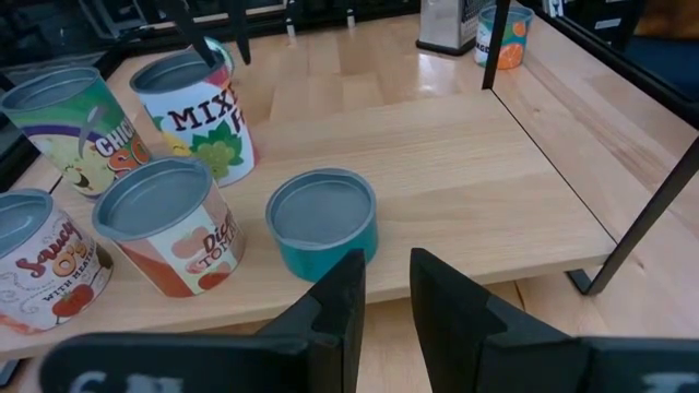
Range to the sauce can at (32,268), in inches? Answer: Roughly 7.2 in
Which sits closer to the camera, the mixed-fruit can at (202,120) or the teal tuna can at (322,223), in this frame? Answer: The teal tuna can
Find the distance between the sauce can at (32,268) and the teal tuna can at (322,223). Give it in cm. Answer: Roughly 15.2 cm
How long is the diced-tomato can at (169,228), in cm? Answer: Roughly 8.3 cm
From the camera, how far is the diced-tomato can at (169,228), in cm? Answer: Roughly 17.4 cm
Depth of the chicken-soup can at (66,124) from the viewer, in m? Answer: Roughly 0.235 m
